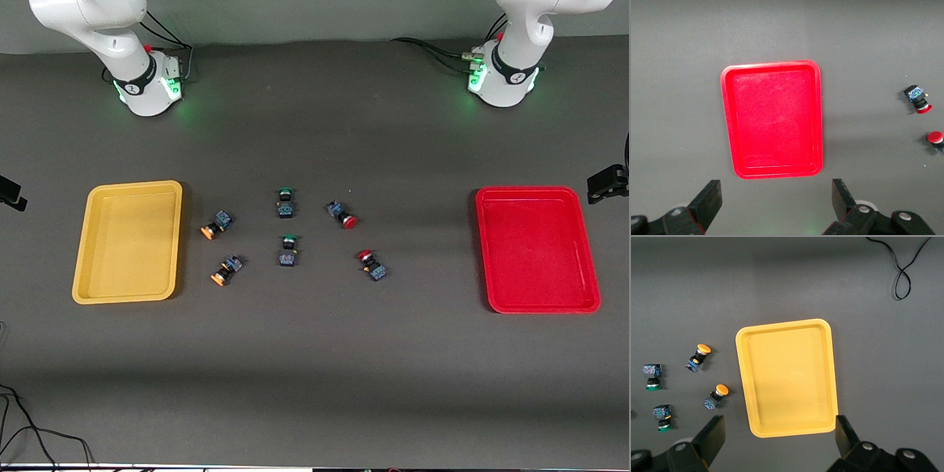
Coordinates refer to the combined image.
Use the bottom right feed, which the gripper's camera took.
1. Could a parallel gripper set to 11 centimetres close around the yellow tray at (787, 379)?
no
2. Estimate the camera's range to the yellow tray at (787, 379).
57.0 centimetres
